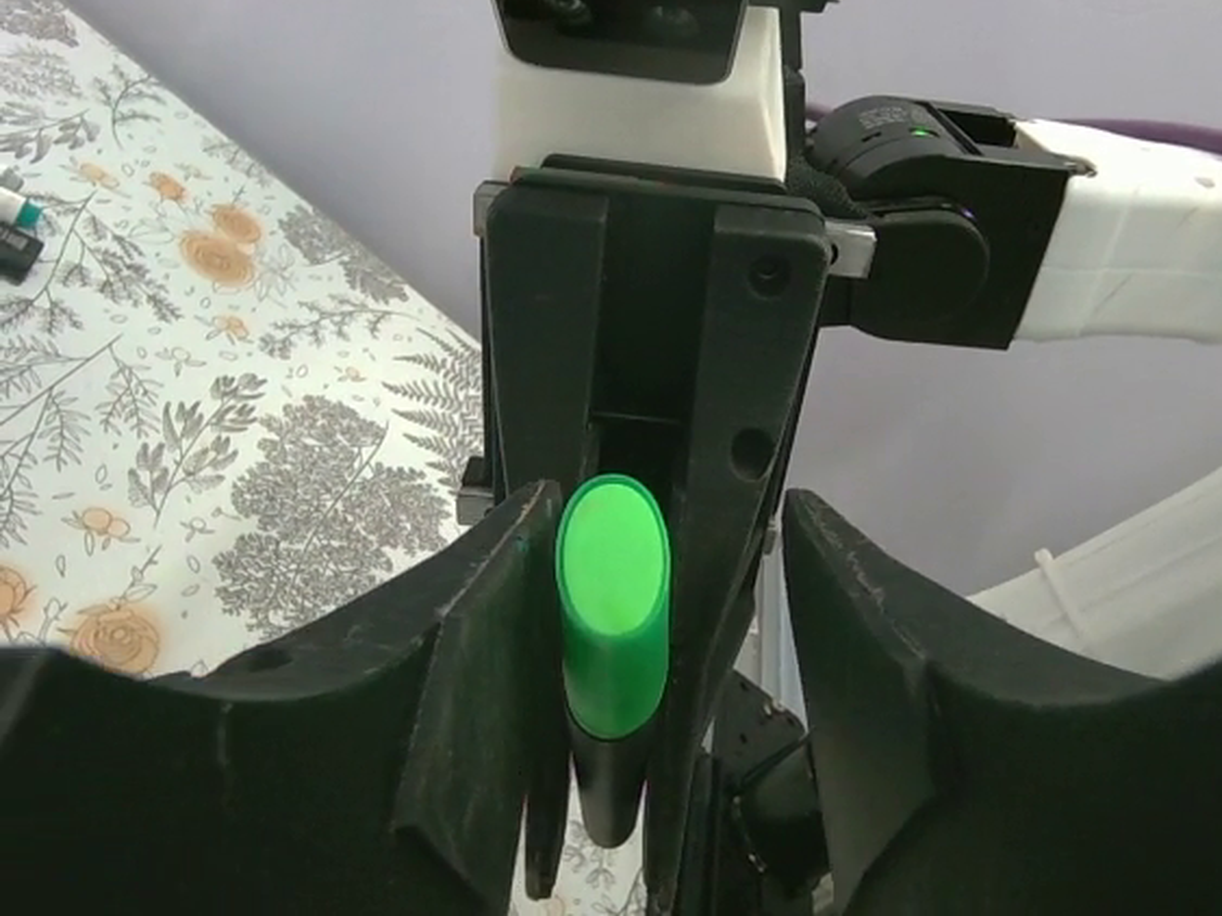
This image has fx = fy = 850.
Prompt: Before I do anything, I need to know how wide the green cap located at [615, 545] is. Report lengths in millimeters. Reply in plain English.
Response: To grasp the green cap located at [615, 545], the gripper must open about 13mm.

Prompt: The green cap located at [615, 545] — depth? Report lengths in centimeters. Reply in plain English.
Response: The depth of the green cap located at [615, 545] is 11.2cm.

